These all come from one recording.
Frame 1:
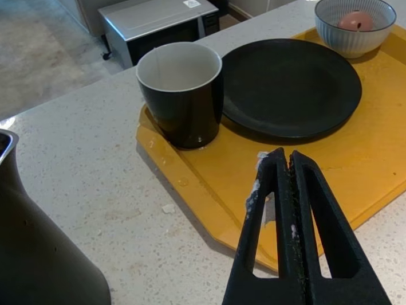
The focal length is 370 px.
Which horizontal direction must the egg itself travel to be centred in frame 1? Left
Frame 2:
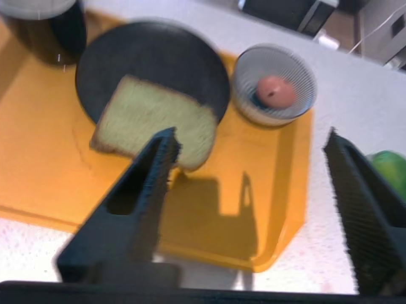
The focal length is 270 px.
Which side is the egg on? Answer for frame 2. Right
